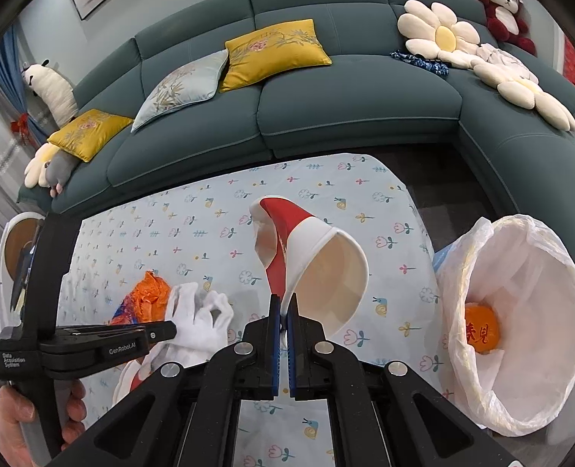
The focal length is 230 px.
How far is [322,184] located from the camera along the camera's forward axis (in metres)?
0.320

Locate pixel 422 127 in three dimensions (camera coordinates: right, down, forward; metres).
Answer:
(0.449, -0.357, 0.631)

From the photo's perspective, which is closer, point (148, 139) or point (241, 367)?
point (241, 367)

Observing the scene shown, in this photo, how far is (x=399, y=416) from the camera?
0.045 metres

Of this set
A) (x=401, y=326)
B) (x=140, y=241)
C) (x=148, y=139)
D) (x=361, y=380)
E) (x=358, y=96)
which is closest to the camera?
(x=361, y=380)

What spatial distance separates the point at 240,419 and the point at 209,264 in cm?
18.9

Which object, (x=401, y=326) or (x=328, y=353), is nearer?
(x=328, y=353)

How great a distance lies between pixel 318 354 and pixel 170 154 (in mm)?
852

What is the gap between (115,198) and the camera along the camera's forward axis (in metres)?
0.867

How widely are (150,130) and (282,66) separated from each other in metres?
0.566

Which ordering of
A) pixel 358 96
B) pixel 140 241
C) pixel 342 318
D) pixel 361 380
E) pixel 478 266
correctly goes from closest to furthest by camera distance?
pixel 361 380, pixel 342 318, pixel 478 266, pixel 140 241, pixel 358 96

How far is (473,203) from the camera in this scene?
0.737 m

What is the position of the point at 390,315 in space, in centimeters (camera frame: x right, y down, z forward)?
(9.9, 7.8, 20.1)

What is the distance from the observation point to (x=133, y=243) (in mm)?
349

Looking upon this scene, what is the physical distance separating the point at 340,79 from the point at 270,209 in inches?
28.10

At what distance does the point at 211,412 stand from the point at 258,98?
33.09 inches

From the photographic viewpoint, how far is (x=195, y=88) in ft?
2.393

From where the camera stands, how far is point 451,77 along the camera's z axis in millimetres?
592

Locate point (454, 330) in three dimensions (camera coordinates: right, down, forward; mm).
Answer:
(144, 81, 151)

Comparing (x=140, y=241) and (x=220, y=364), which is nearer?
(x=220, y=364)

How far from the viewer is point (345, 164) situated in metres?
0.334

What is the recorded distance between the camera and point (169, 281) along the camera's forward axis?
0.284m

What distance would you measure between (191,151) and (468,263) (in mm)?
811
